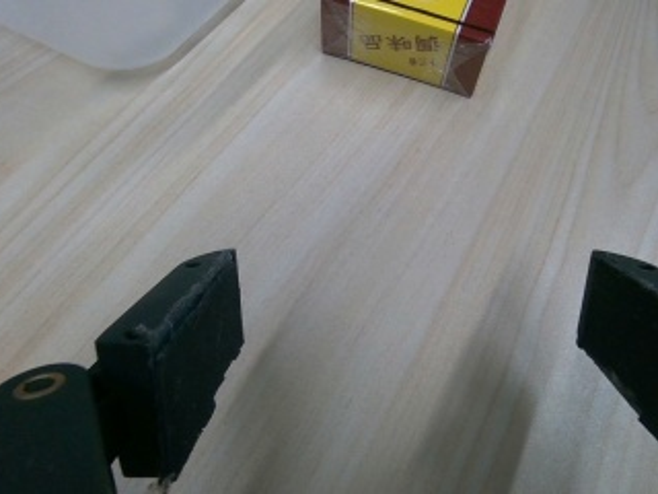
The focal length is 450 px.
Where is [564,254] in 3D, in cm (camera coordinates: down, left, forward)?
(0.2, -7.2, 12.9)

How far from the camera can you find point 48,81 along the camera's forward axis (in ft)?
0.535

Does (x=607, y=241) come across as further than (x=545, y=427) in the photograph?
Yes

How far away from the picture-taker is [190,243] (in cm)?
13.3

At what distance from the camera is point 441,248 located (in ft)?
0.430

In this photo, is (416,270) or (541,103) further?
(541,103)

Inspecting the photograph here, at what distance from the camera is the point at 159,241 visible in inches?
5.26

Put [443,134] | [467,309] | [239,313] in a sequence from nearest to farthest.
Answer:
[239,313] < [467,309] < [443,134]

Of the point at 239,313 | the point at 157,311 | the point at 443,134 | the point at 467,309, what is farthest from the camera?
the point at 443,134

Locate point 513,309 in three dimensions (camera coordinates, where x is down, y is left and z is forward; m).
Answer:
(0.018, -0.052, 0.122)

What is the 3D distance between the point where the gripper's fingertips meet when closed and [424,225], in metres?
0.028

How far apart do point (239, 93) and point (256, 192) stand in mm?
42

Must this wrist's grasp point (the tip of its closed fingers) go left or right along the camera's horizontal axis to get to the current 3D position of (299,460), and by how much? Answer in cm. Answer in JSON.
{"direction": "left", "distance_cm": 2.8}

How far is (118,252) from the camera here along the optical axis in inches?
5.21

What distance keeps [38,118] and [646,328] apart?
0.180m

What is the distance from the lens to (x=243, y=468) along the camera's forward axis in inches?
4.18

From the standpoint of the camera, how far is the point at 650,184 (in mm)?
141

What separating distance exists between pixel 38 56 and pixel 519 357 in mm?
190

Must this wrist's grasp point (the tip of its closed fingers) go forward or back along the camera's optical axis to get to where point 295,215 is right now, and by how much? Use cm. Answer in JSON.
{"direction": "forward", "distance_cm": 2.5}

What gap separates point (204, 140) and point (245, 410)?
8.7 cm

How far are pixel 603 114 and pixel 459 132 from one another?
0.057m

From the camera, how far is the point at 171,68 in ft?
0.542

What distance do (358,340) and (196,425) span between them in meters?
0.053

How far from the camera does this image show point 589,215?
0.444 ft

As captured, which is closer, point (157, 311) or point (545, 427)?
point (157, 311)

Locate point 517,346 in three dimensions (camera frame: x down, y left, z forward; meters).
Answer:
(0.027, -0.051, 0.117)

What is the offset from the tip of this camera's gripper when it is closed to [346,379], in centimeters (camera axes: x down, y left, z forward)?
(2.6, 1.6, 0.3)
